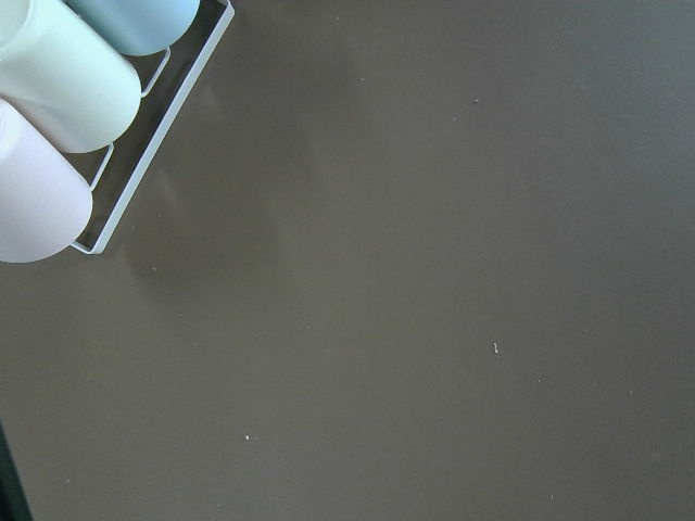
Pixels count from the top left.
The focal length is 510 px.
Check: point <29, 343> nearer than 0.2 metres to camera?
no

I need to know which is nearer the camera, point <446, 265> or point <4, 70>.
point <4, 70>

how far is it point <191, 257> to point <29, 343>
0.151 metres

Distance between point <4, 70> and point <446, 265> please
0.304 metres

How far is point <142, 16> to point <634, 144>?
0.358 metres

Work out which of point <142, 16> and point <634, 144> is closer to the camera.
point <142, 16>

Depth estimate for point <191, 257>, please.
0.404 metres

